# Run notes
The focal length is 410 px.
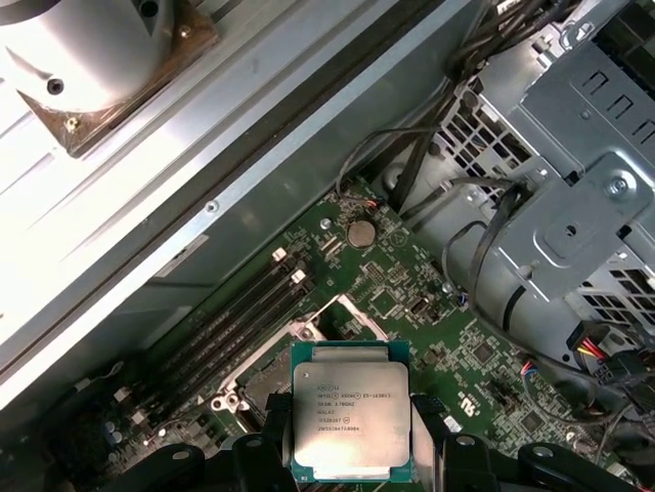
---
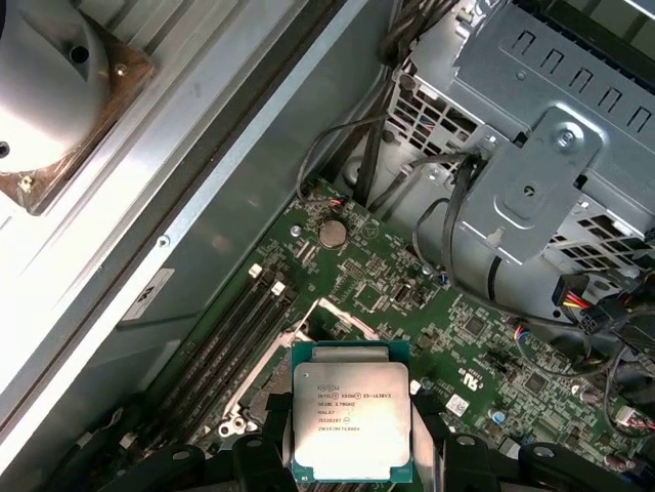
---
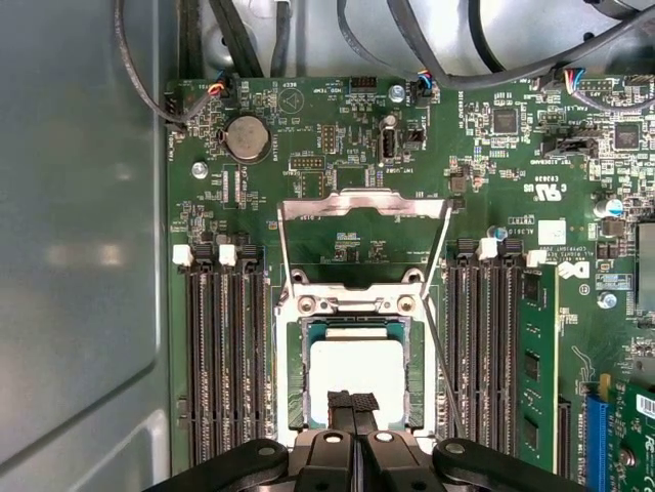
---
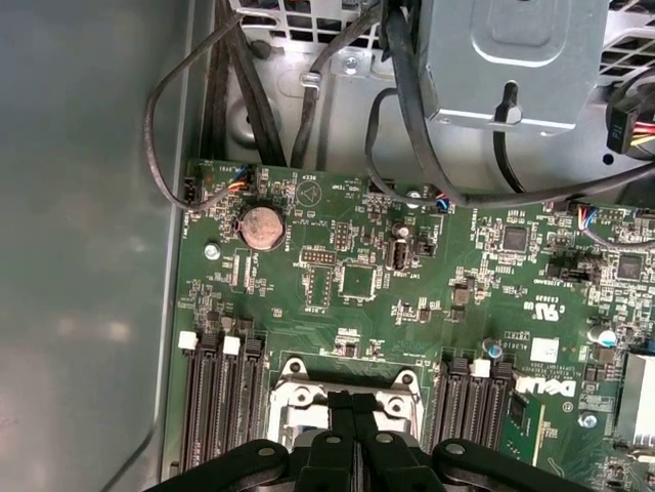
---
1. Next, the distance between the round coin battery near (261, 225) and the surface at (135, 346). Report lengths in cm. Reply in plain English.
Just about 7.5 centimetres.
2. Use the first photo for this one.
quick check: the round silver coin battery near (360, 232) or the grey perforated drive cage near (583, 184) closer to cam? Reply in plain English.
I'd say the grey perforated drive cage.
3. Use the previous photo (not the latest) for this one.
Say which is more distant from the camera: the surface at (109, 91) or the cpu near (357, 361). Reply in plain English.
The cpu near (357, 361), by depth.
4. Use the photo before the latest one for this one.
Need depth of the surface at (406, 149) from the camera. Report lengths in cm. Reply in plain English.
19.2 centimetres from the camera.
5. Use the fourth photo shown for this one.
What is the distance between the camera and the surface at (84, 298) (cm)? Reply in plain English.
Depth: 13.0 centimetres.
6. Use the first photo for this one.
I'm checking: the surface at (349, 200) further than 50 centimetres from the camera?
No.
